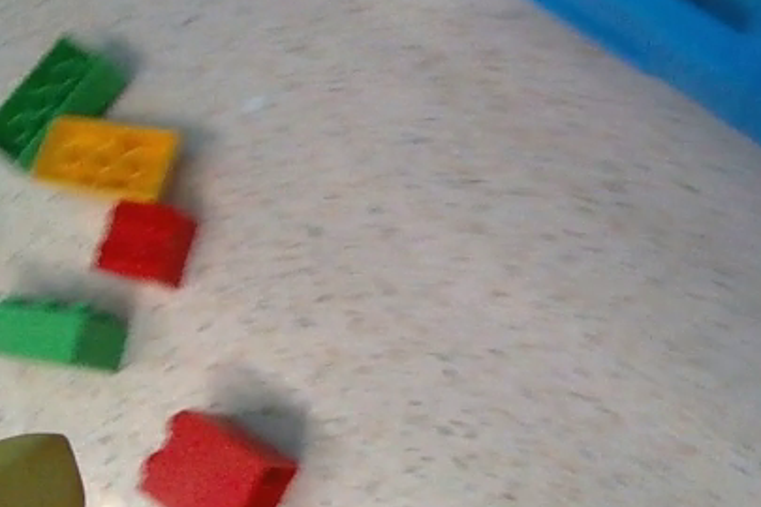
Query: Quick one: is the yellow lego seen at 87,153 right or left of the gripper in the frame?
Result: Left.
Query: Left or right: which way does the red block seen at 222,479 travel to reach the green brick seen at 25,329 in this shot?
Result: Left.
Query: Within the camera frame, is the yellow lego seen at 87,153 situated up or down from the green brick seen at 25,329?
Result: Up.
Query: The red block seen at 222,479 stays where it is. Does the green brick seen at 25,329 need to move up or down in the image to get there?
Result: Down.
